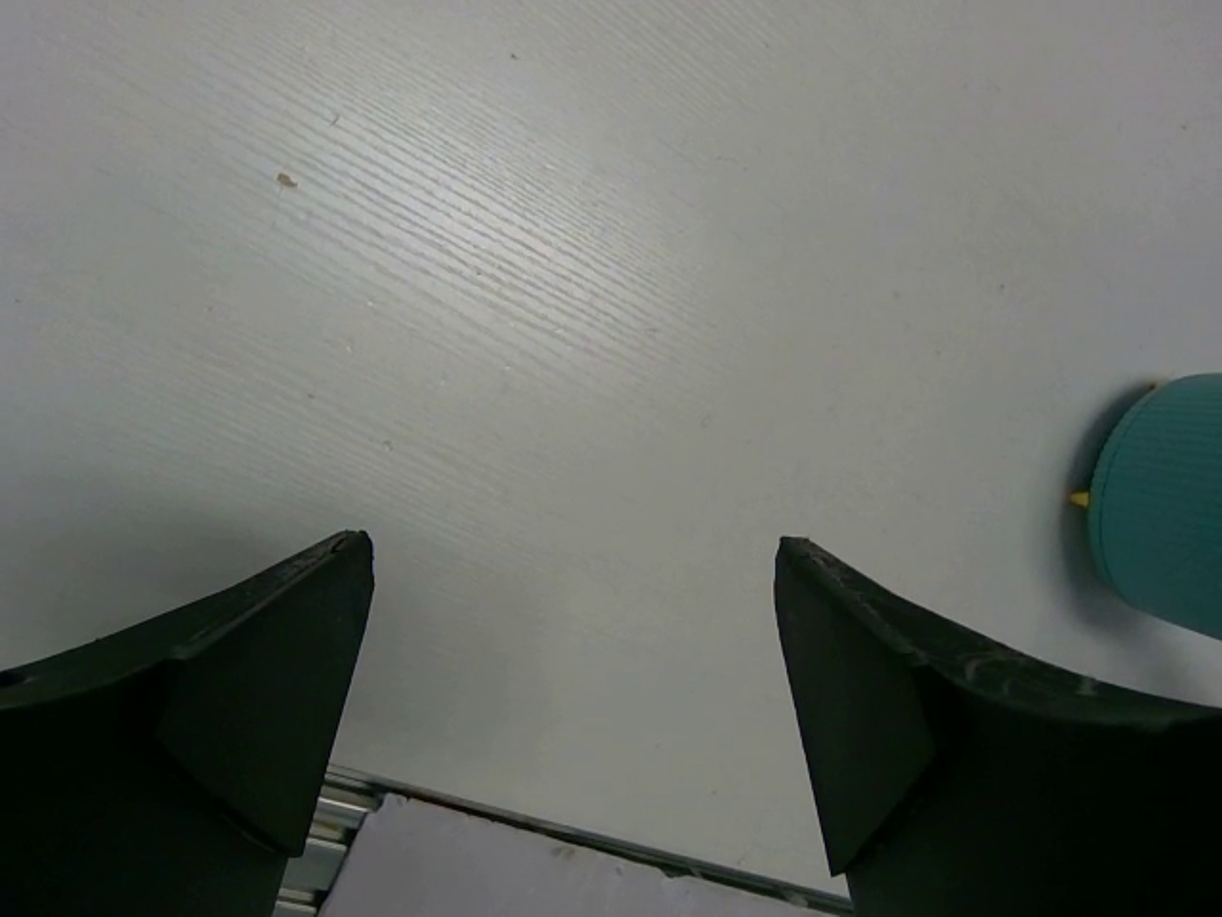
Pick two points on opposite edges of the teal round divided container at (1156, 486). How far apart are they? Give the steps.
Actual size ~ 12.4 cm
Opposite edges: (1154, 390), (1154, 614)
Size in pixels = 614 - 390 = 224 px
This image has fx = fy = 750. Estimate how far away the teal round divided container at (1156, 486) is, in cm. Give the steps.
Depth = focal length * actual size / size in pixels = 750 * 12.4 / 224 = 41.5 cm
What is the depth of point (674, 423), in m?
0.34
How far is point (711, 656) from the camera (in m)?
0.37
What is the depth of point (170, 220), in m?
0.26
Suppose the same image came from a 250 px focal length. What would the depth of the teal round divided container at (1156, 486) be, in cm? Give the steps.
Depth = focal length * actual size / size in pixels = 250 * 12.4 / 224 = 13.8 cm
